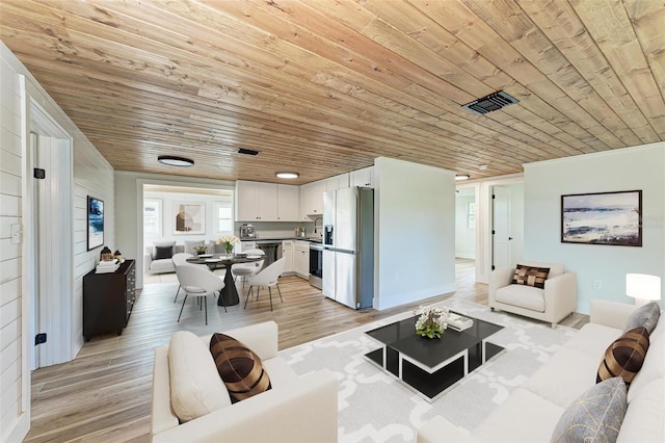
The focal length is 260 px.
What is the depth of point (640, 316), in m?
1.814
